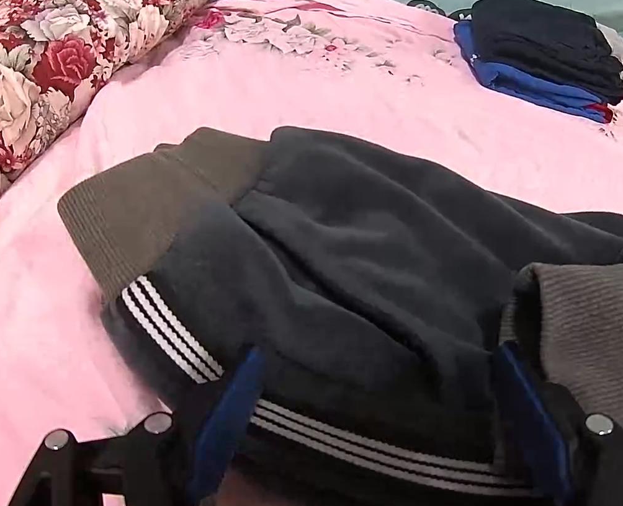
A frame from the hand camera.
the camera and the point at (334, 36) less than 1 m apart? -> yes
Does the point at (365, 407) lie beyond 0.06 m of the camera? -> yes
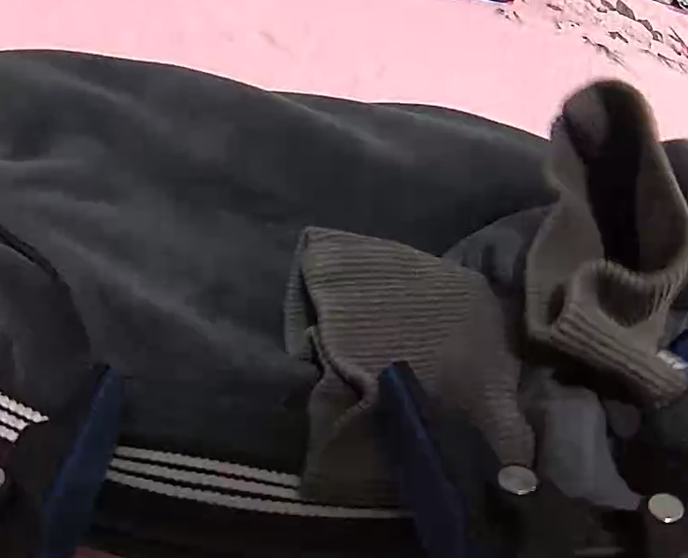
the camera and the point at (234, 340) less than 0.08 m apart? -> no
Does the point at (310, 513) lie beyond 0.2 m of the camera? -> no
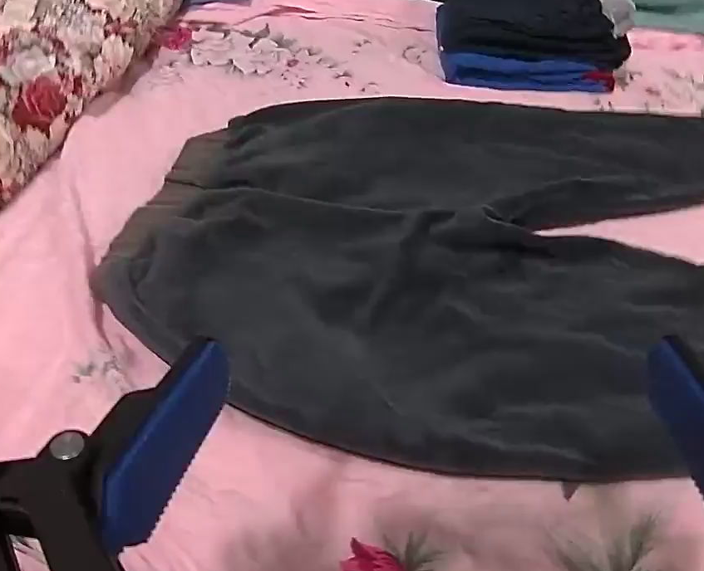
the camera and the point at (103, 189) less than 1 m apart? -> yes
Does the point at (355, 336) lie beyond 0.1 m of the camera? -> yes
